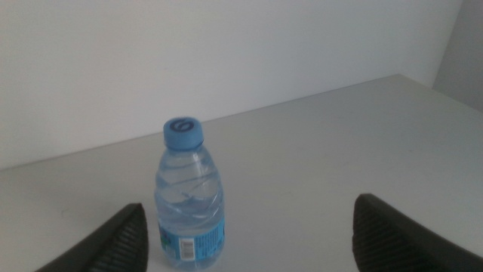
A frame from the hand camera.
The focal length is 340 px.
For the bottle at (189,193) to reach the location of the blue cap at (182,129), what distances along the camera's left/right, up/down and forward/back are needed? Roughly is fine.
0 centimetres to the left; 5 centimetres up; 2 centimetres back
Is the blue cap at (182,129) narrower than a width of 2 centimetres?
Nope
